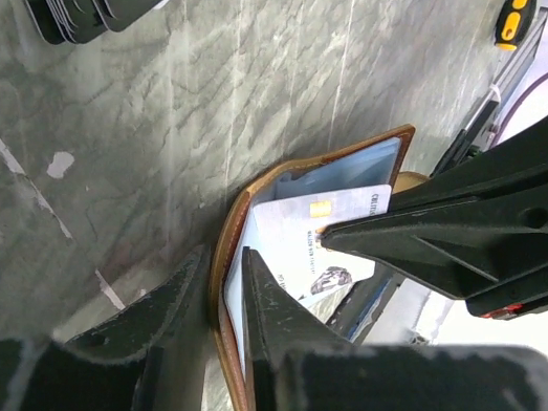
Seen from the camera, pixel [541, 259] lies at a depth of 19.3 cm.
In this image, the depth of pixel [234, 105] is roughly 15.4 cm.
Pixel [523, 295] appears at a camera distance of 20.5 cm.
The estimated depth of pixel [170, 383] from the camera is 6.8 cm.
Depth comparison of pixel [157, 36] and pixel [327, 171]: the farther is pixel [327, 171].
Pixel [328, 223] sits 19.5 cm from the camera.
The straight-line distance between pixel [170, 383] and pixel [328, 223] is 13.4 cm.
